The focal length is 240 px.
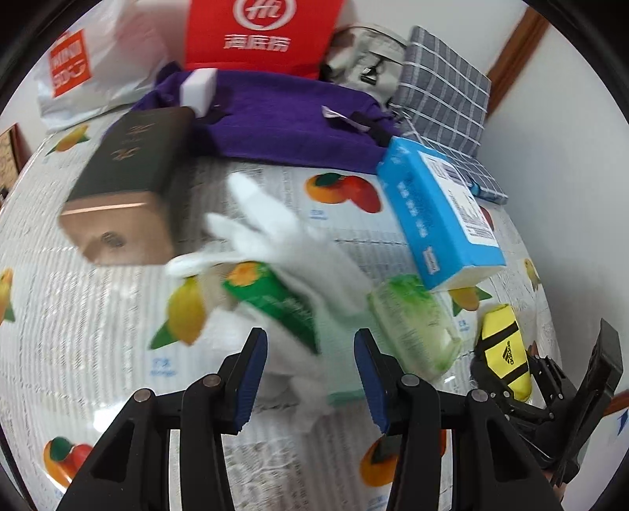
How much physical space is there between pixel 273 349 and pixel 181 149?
14.4cm

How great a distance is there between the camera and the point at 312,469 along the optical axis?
11.4 centimetres

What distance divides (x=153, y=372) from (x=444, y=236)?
0.230 metres

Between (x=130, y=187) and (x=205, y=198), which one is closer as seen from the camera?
(x=130, y=187)

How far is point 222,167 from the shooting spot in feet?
0.669

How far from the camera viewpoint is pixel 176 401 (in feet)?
0.224

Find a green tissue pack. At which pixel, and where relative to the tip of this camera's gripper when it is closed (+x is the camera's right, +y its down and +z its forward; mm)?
(413, 326), offset (65, -1, 10)

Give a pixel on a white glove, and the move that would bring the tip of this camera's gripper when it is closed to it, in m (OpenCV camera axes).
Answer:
(283, 235), offset (-0.017, -0.059, 0.022)

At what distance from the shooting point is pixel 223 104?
0.845ft

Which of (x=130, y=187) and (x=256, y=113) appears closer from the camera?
(x=130, y=187)

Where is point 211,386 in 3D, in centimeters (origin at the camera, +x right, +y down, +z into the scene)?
(-3.4, 3.9, 7.1)

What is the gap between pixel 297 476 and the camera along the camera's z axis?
4.32 inches

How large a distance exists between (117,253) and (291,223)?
0.124m

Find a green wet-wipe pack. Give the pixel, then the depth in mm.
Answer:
[274,302], 143 mm

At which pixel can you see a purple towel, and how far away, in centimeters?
[291,122], 26.8 centimeters

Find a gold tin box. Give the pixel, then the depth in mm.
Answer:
(125,200), 97 mm

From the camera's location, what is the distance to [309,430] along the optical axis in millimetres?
127

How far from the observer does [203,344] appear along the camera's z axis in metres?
0.126

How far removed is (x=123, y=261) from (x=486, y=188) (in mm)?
505

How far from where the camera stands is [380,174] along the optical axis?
252mm

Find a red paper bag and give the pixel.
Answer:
[259,31]

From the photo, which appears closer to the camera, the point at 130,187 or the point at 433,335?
the point at 130,187

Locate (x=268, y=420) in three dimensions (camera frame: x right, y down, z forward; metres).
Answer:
(-0.025, 0.088, 0.124)
